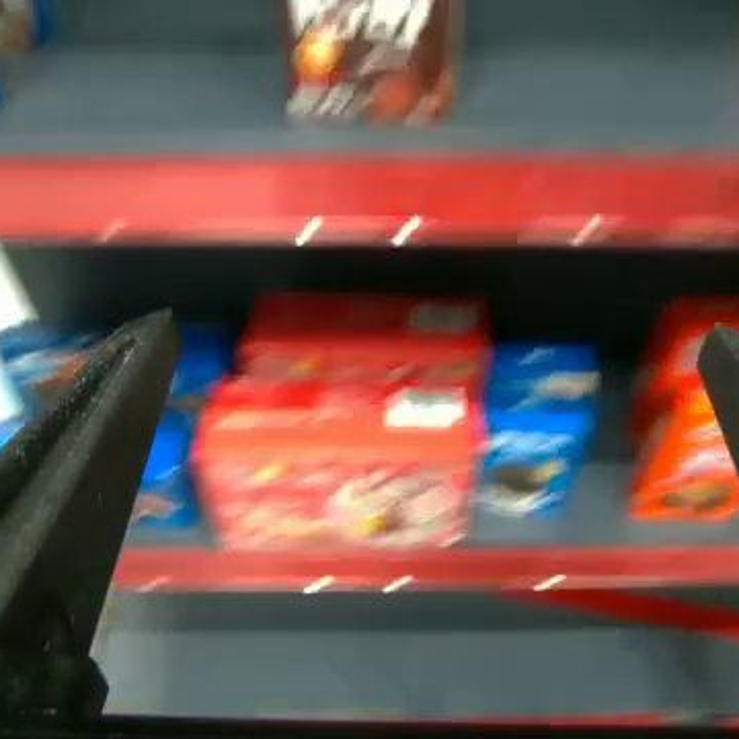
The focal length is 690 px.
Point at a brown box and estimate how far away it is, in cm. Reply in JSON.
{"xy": [374, 48], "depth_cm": 34.2}
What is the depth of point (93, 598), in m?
0.093
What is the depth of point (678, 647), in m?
0.984
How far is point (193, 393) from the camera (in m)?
0.698
